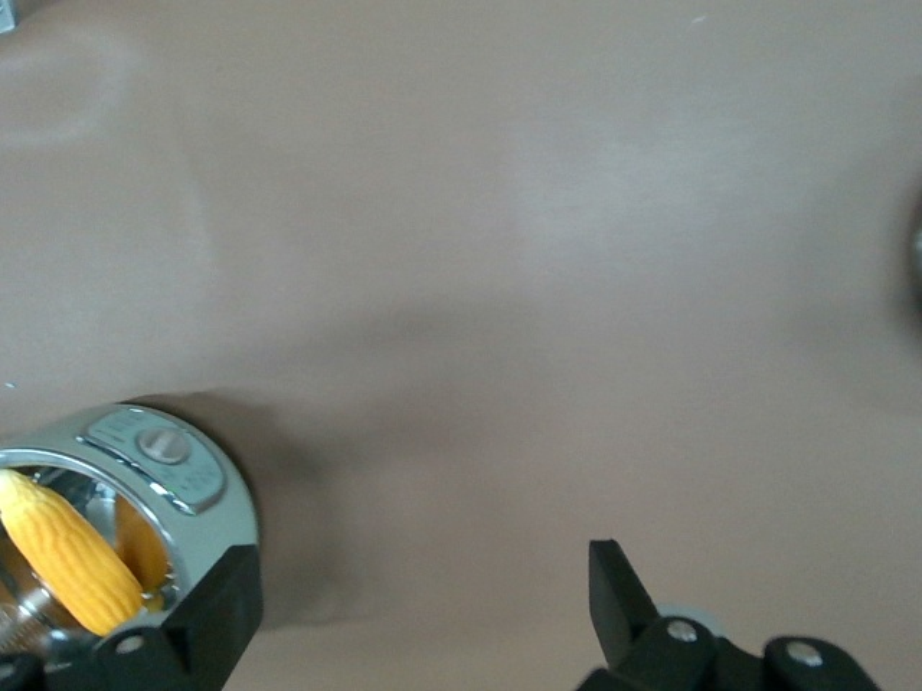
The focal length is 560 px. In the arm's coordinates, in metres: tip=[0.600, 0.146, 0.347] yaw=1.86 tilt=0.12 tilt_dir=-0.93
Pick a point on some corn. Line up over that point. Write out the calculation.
Corn: at (68, 554)
Spot straight below the gripper: (491, 353)
Gap right in the picture ≈ -0.324 m
Gap up in the picture ≈ -0.141 m
Picture right, in the arm's axes = (cos(yaw), sin(yaw)) = (cos(1.86), sin(1.86)) = (-0.285, 0.958)
Picture up, in the arm's axes = (-sin(yaw), cos(yaw)) = (-0.958, -0.285)
Move = gap right × picture right + gap up × picture up = -0.324 × (-0.285, 0.958) + (-0.141) × (-0.958, -0.285) = (0.227, -0.270) m
Target = tip + move = (0.600, 0.146) + (0.227, -0.270) = (0.827, -0.124) m
Length of the move = √(0.227² + (-0.270)²) = 0.353 m
Already lined up (within 0.02 m)? 0.353 ≥ 0.02, so no
